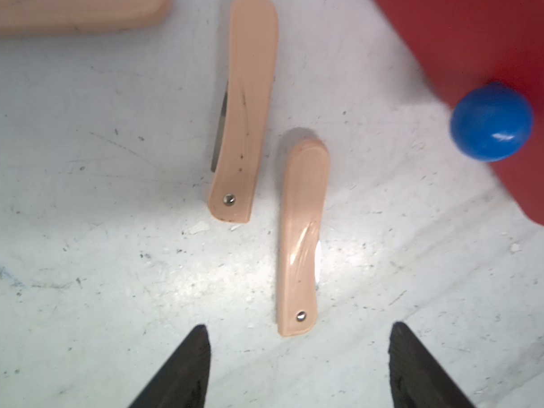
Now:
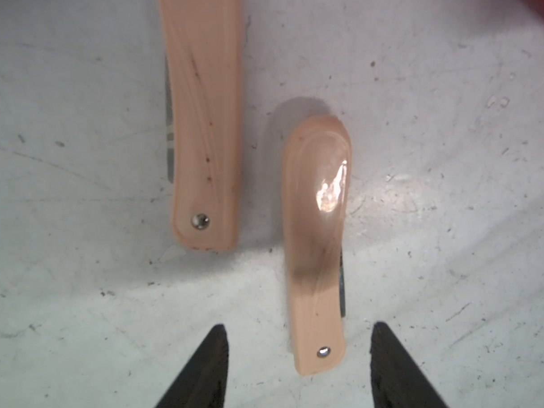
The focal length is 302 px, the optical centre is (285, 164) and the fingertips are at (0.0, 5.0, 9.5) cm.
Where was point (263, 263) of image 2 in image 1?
[263, 242]
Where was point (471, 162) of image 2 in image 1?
[403, 182]
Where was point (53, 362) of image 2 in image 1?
[85, 315]
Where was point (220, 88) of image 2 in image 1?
[256, 113]
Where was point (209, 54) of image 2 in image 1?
[253, 92]
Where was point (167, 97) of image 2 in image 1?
[222, 115]
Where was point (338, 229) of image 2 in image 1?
[319, 217]
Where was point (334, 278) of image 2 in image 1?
[313, 255]
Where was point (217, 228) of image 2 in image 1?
[239, 206]
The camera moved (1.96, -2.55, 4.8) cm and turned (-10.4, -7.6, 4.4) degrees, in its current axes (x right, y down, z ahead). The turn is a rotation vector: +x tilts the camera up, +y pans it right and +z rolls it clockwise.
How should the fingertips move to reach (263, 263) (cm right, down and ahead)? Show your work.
Same point in image 1: (263, 242)
Lens distortion: small
Corrected for the turn = (263, 242) rotated by (10.4, 7.6, -4.4) degrees = (307, 185)
Disparity in y = 185 − 263 = -78 px
Pixels from centre = 185 − 164 = 21 px
Depth = (focal length × move down − pixels from centre × move ahead) ÷ disparity = (302 × (-2.55) − 21 × 4.8) ÷ (-78) = (-770.1 − 100.8) ÷ (-78) = -870.9 ÷ (-78) = 11.2 cm
Right of the camera ≈ -0.8 cm
Down from the camera ≈ 3.4 cm
Offset = (right, down, depth) − fingertips = (-0.8, 3.4, 11.2) − (0.0, 5.0, 9.5) = (-0.8, -1.6, 1.7) cm
If I closed now, would that point be between the fingertips? no
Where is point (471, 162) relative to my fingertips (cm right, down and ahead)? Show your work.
Same point in image 1: (403, 182)
Lens distortion: small
Corrected for the turn = (403, 182) rotated by (10.4, 7.6, -4.4) degrees = (452, 115)
Disparity in y = 115 − 162 = -47 px
Pixels from centre = 115 − 164 = -49 px
Depth = (focal length × move down − pixels from centre × move ahead) ÷ disparity = (302 × (-2.55) − (-49) × 4.8) ÷ (-47) = (-770.1 − (-235.2)) ÷ (-47) = -534.9 ÷ (-47) = 11.4 cm
Right of the camera = (x − centre x) × depth ÷ focal length = (471 − 285) × 11.4 ÷ 302 = 7.0 cm
Down from the camera = (y − centre y) × depth ÷ focal length = (162 − 164) × 11.4 ÷ 302 = -0.1 cm
Offset = (right, down, depth) − fingertips = (7.0, -0.1, 11.4) − (0.0, 5.0, 9.5) = (7.0, -5.1, 1.9) cm
If I closed now, would that point be between the fingertips? no
